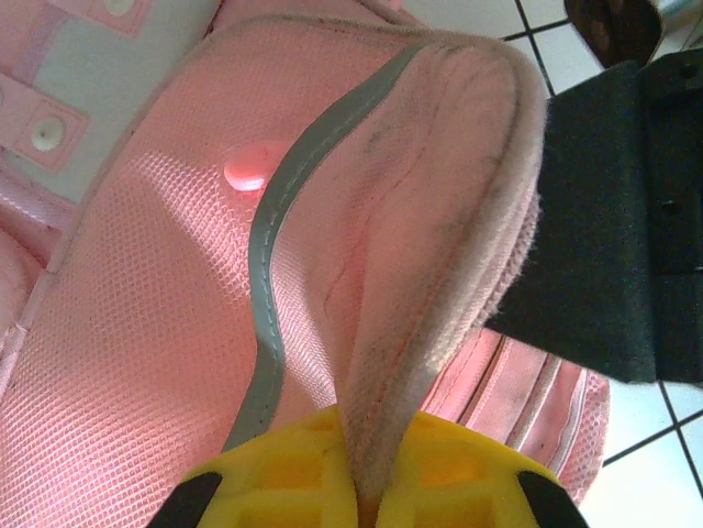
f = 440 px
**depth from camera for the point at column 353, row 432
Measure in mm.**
About 76 mm.

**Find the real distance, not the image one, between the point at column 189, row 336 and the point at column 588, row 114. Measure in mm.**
About 170 mm.

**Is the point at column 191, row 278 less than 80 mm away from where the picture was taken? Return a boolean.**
False

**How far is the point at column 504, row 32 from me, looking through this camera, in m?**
About 0.304 m.

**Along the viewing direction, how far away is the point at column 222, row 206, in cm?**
About 19.3 cm.

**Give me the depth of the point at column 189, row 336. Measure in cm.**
About 19.2 cm.

